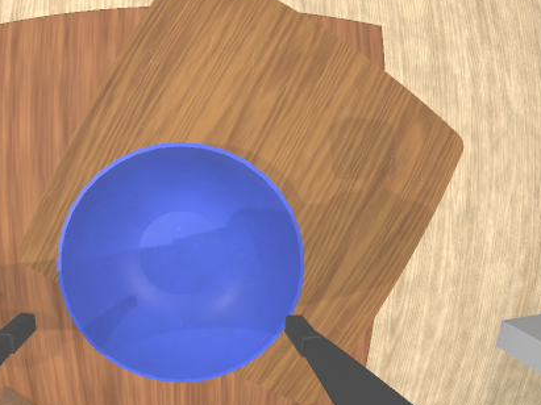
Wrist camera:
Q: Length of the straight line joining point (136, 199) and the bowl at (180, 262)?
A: 2.7 inches
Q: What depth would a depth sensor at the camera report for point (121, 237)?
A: 11.8 inches
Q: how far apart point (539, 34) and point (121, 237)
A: 66.7 inches
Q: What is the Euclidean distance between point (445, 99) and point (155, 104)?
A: 41.9 inches
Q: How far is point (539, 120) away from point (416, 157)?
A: 50.0 inches
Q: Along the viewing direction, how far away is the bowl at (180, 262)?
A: 12.5 inches
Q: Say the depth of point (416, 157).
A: 14.4 inches
